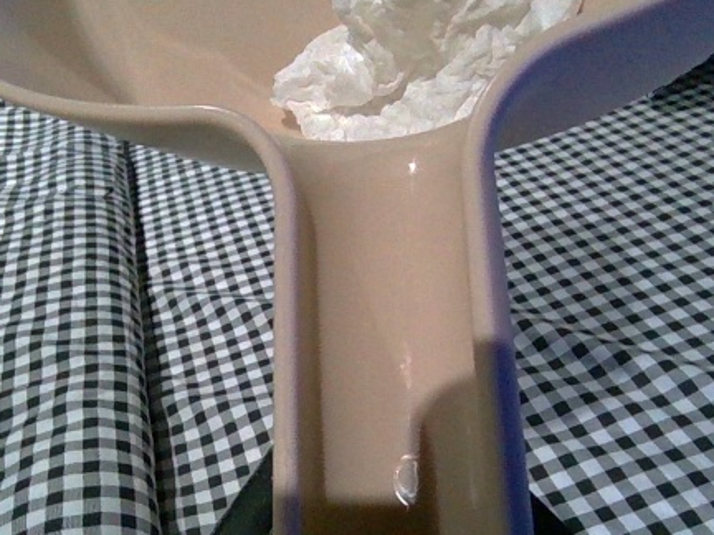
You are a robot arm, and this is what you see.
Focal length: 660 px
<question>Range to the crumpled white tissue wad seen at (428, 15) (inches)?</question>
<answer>The camera is 5.8 inches from the crumpled white tissue wad seen at (428, 15).</answer>
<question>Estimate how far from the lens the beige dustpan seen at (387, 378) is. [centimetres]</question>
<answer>Estimated at 8.9 centimetres.</answer>
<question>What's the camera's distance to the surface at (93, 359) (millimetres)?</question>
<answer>I'd estimate 491 millimetres.</answer>
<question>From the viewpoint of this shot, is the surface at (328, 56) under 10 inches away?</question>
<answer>yes</answer>
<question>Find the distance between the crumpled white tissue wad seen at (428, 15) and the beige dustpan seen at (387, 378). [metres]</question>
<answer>0.092 metres or so.</answer>
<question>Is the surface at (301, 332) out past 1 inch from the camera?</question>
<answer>yes</answer>
